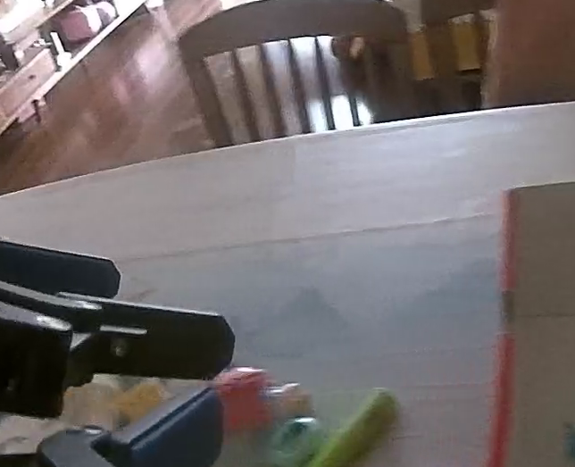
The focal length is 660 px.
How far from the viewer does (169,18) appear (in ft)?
14.367

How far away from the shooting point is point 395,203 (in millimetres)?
579

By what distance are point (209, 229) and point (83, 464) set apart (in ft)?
1.826

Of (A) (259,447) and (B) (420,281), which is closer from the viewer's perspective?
(A) (259,447)

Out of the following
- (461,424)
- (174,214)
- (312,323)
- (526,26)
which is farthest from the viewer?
(526,26)

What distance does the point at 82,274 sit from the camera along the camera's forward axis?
23.3cm

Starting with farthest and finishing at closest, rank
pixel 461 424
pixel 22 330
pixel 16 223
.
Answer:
pixel 16 223 > pixel 461 424 > pixel 22 330

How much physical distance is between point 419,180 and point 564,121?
0.161m

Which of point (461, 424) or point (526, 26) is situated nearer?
point (461, 424)

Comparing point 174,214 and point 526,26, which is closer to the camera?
point 174,214

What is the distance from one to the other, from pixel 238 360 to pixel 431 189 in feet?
0.755

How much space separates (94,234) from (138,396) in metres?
0.303

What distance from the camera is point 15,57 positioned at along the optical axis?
125.97 inches

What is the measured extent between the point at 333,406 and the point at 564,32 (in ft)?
2.663

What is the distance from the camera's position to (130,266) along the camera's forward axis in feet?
2.063

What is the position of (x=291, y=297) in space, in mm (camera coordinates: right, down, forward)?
(3, 50, 523)

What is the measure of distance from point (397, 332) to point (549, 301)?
4.27 inches

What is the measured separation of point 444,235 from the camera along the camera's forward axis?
524 millimetres

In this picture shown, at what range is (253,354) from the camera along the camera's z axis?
1.589ft

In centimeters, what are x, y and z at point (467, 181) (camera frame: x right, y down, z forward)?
(15.8, -4.6, 57.3)

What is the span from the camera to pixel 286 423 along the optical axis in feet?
1.309

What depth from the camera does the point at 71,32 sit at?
373.1 centimetres

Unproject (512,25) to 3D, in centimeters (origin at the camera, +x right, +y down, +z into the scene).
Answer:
(35.3, -33.9, 99.4)
